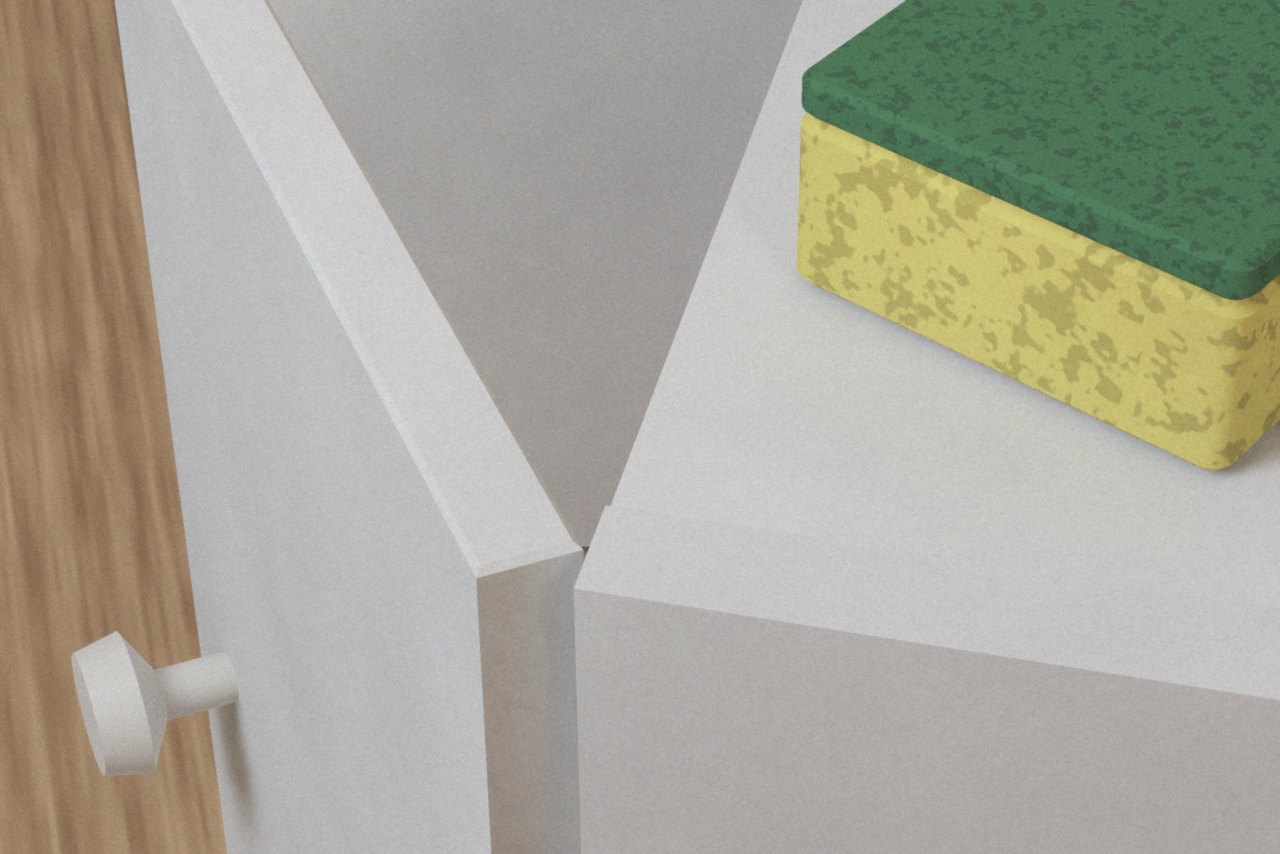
The spot at pixel x=713, y=156 or the spot at pixel x=864, y=15, farther from camera? -> the spot at pixel x=713, y=156
Quick check: how far is the spot at pixel x=588, y=414 from the spot at pixel x=713, y=156 in m? Round it. -> about 0.09 metres
Need depth of the spot at pixel x=1141, y=44 from the camera. (in m) Round it. -> about 0.41 metres
Looking at this photo, would you say the spot at pixel x=632, y=585 is nearer to the camera than the spot at pixel x=490, y=322? True or false? -> true
Give me the range from the camera to the spot at pixel x=588, y=414. (in m) Round it. -> about 0.85 metres
